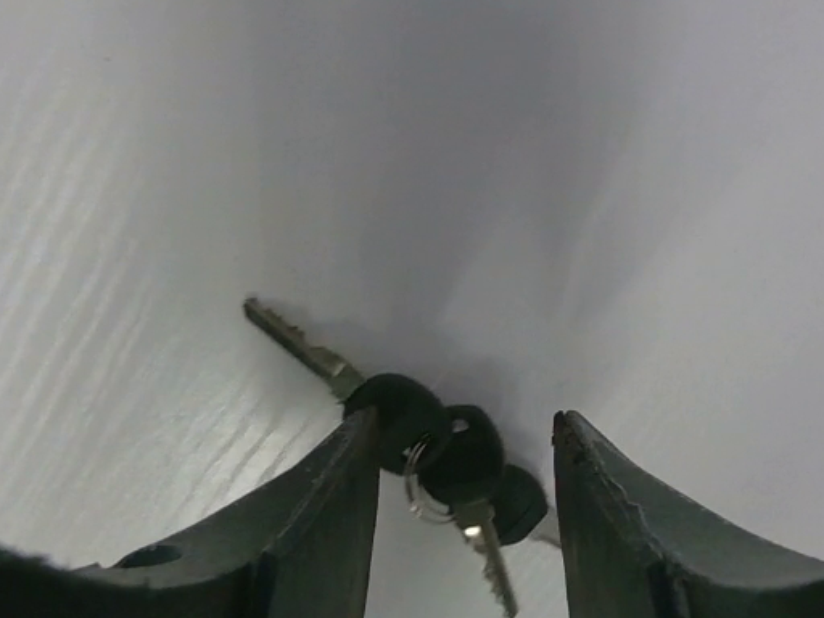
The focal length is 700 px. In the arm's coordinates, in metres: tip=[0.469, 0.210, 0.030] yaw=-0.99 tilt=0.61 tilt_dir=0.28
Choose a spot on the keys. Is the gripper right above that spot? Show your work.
Keys: pixel (454, 448)
Going straight down, the gripper lands at: (451, 394)
Error right in the picture ≈ 0.000 m
Error up in the picture ≈ -0.012 m
Picture right, in the arm's axes = (cos(yaw), sin(yaw)) = (cos(-0.99), sin(-0.99)) = (0.549, -0.836)
Picture up, in the arm's axes = (-sin(yaw), cos(yaw)) = (0.836, 0.549)
Move = error right · picture right + error up · picture up = 0.000 · (0.549, -0.836) + (-0.012) · (0.836, 0.549) = (-0.010, -0.007) m
New position = tip + move = (0.469, 0.210) + (-0.010, -0.007) = (0.459, 0.203) m
Length of the move = √((-0.010)² + (-0.007)²) = 0.012 m
Lined up (within 0.02 m)? 0.012 < 0.02, so yes
